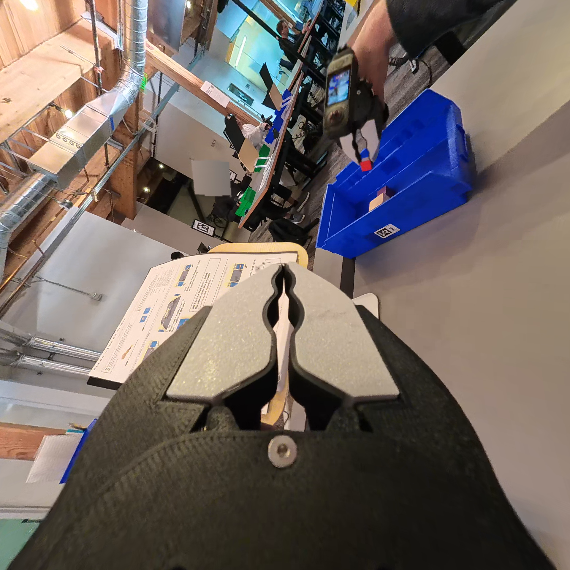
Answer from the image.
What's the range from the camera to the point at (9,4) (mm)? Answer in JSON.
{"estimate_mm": 2295}

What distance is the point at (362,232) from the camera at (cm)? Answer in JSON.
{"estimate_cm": 49.3}

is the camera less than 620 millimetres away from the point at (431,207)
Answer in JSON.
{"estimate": true}

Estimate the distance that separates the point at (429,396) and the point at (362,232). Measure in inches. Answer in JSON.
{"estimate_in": 18.4}

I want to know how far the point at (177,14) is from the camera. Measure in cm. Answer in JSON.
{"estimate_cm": 326.0}

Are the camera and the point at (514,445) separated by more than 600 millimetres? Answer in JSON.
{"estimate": false}

